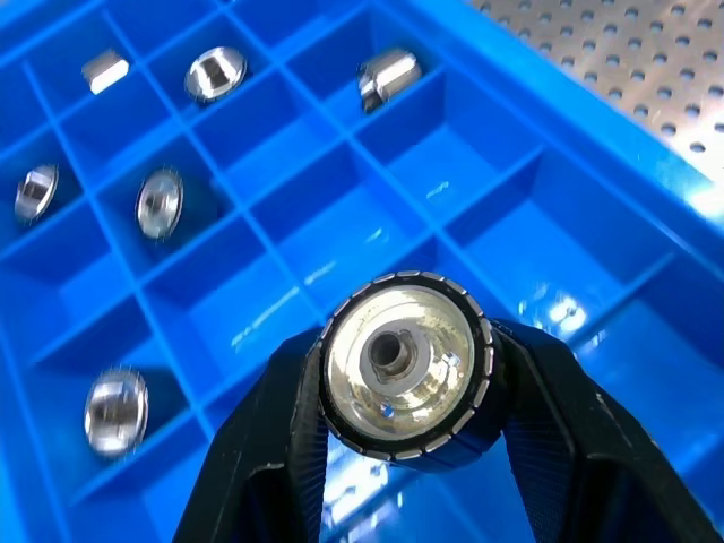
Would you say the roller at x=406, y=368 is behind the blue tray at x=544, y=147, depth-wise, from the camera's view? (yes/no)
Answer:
no
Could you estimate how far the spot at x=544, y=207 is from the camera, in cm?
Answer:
approx. 17.5 cm
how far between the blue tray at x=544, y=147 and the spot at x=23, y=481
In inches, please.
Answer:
approx. 7.9 in
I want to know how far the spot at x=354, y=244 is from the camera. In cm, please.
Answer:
approx. 18.8 cm
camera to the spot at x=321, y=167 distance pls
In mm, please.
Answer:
approx. 175 mm
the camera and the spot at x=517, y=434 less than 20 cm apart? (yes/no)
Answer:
yes
